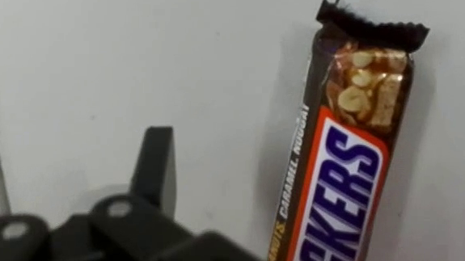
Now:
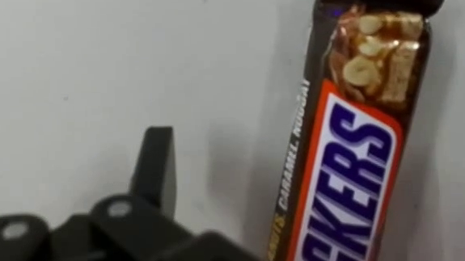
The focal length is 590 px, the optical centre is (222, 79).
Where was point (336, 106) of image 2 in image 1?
[332, 128]
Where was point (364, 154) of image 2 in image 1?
[355, 171]
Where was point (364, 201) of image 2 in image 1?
[354, 211]
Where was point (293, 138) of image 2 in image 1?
[293, 155]
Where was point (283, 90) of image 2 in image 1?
[285, 114]
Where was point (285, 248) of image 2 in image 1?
[284, 252]
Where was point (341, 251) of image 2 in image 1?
[334, 255]
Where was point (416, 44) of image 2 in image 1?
[400, 77]
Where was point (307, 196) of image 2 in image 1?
[305, 207]
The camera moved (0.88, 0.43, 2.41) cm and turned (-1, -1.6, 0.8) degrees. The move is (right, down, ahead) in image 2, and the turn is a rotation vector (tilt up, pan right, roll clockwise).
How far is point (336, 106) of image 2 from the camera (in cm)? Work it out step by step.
Same point in image 1: (332, 128)
Lens distortion: small
Without the rotation = (332, 128) rotated by (1, 1.6, -0.8) degrees = (350, 116)
Parallax in x = 350 - 336 = 14 px
Pixels from centre = 350 - 222 = 128 px
Depth = (focal length × move right - pixels from centre × move ahead) / parallax = (590 × 0.88 - 128 × 2.41) / 14 = (519.2 - 308.48) / 14 = 210.72 / 14 = 15.1 cm
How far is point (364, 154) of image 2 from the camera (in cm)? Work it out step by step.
Same point in image 1: (355, 171)
Lens distortion: small
Without the rotation = (355, 171) rotated by (1, 1.6, -0.8) degrees = (373, 159)
Parallax in x = 373 - 364 = 9 px, too small to triangulate
Depth by eye ≈ 15.6 cm
